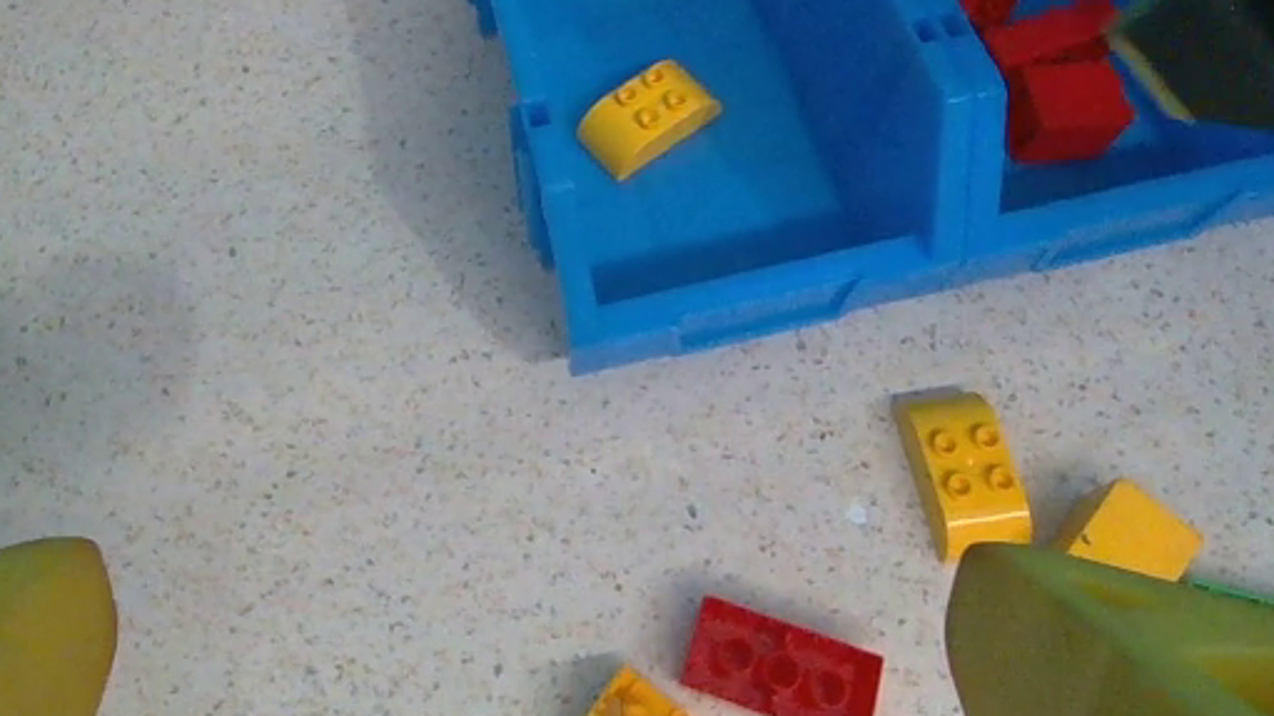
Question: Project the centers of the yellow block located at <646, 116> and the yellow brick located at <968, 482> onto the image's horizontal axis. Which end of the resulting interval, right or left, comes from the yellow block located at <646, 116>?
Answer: left

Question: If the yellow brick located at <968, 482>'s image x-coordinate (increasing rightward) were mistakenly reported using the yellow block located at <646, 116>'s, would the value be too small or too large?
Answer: too small

